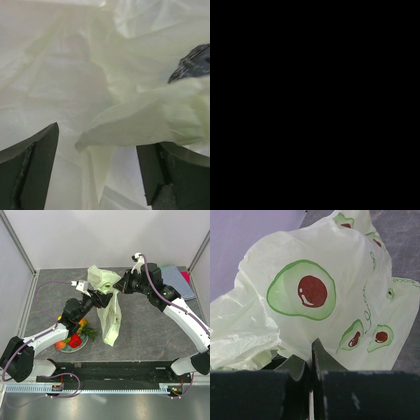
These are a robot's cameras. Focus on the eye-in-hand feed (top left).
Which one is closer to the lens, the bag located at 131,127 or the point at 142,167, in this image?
Should be the bag located at 131,127.
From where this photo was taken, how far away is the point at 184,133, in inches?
I'd say 3.6 inches.
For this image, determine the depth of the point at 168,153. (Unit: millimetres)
The depth is 84 millimetres.
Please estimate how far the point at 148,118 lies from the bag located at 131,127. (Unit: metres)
Somewhere around 0.012 metres.
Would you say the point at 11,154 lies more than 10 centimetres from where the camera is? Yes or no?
No.
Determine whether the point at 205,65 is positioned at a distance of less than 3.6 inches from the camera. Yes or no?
No.
